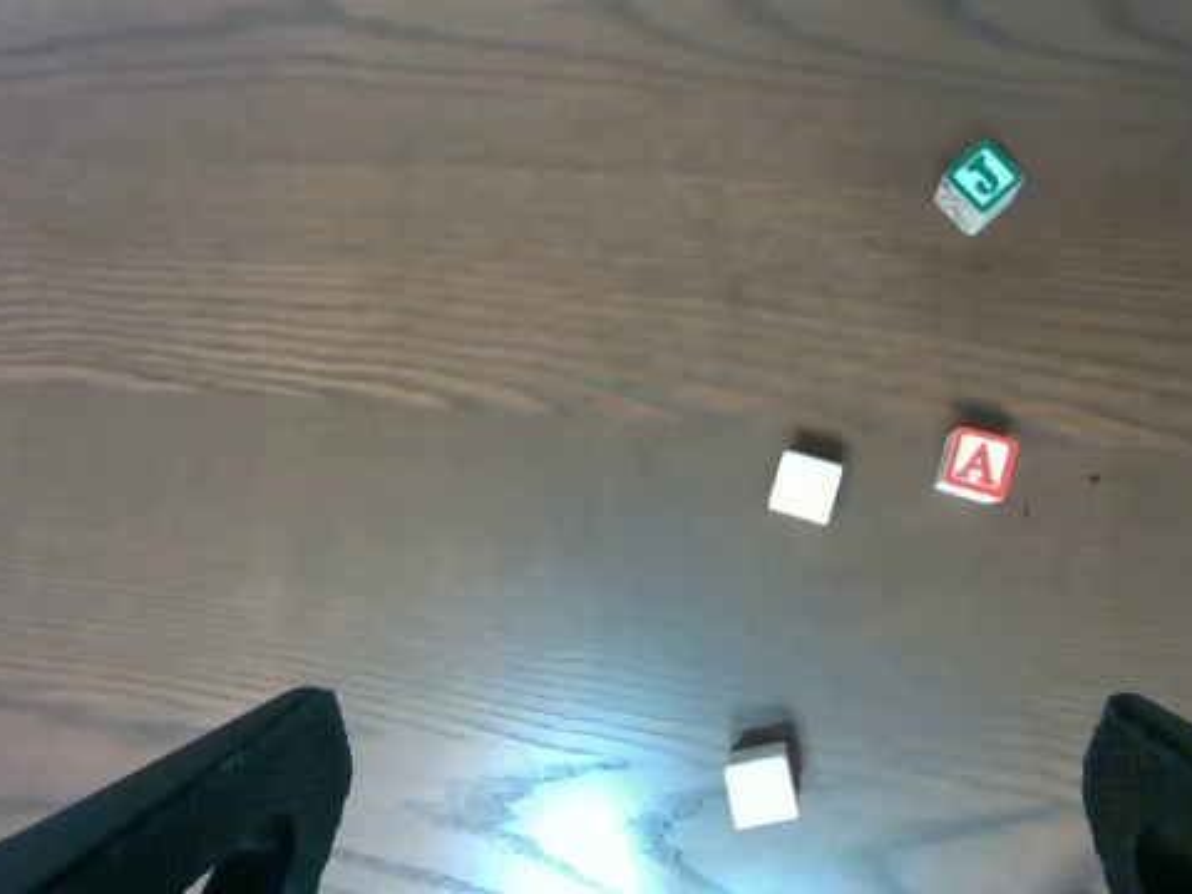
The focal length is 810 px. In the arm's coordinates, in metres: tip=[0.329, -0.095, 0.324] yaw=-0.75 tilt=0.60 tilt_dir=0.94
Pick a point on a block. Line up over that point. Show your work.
Block: pixel (982, 182)
Going straight down, the gripper lands at: (760, 603)
Gap right in the image ~ 0.114 m
Gap up in the image ~ 0.212 m
Image right, in the arm's axes = (cos(yaw), sin(yaw)) = (cos(-0.75), sin(-0.75)) = (0.732, -0.682)
Image up, in the arm's axes = (-sin(yaw), cos(yaw)) = (0.682, 0.732)
Move = gap right * image right + gap up * image up = 0.114 * (0.732, -0.682) + 0.212 * (0.682, 0.732) = (0.228, 0.077) m
Target = tip + move = (0.329, -0.095) + (0.228, 0.077) = (0.557, -0.018) m
Distance to move = sqrt(0.228**2 + 0.077**2) = 0.241 m
Lined up before moving (within 0.02 m)? 0.241 >= 0.02, so no
